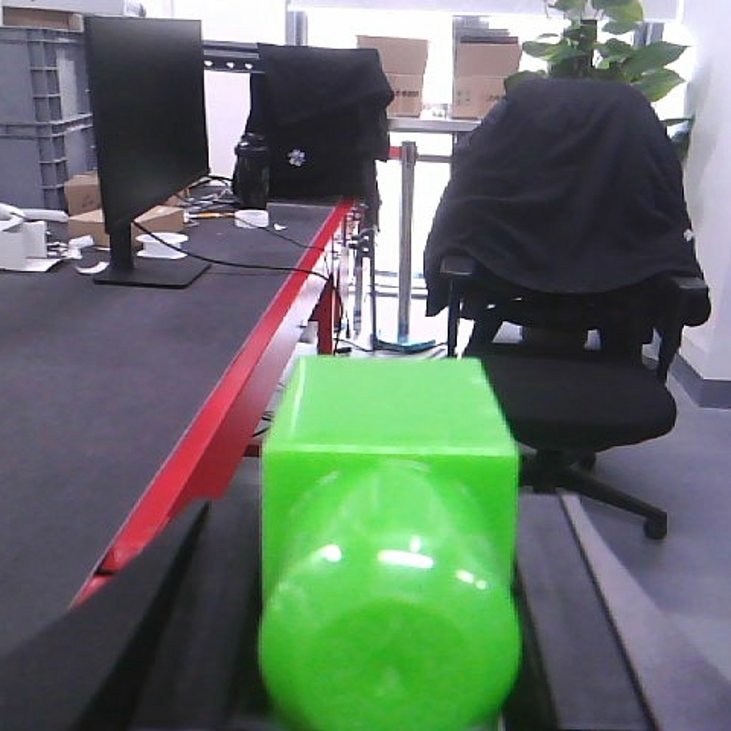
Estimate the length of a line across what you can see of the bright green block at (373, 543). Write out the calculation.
True size ≈ 3.1 cm
Edges: (261, 543), (515, 543)
Size in the image = 515 - 261 = 254 px
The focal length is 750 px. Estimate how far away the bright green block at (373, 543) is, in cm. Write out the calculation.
Distance from the camera = focal length * true size / size in the image = 750 * 3.1 / 254 = 9.2 cm
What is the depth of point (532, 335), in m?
2.123
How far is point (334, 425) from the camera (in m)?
0.097
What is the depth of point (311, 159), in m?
2.177
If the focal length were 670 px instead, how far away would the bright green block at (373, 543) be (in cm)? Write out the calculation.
Distance from the camera = focal length * true size / size in the image = 670 * 3.1 / 254 = 8.2 cm
